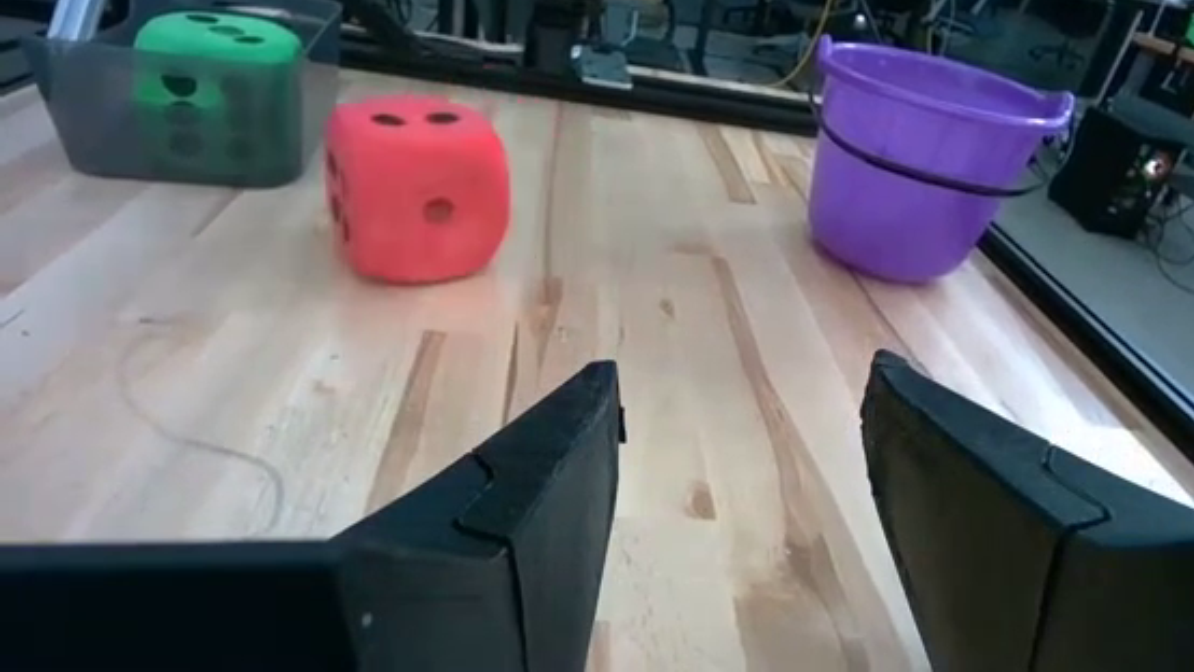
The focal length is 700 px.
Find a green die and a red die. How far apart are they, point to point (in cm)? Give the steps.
Green die: at (218, 102), depth ≈ 40.2 cm
Red die: at (414, 147), depth ≈ 34.5 cm
Difference across the image ≈ 14.2 cm
Depth difference = 40.2 - 34.5 = 5.7 cm
Straight-line distance = √(difference across the image² + depth difference²) = √(14.2² + 5.7²) = 15.3 cm
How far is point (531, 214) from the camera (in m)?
0.479
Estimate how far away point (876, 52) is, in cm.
51.6
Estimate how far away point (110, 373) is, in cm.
28.6
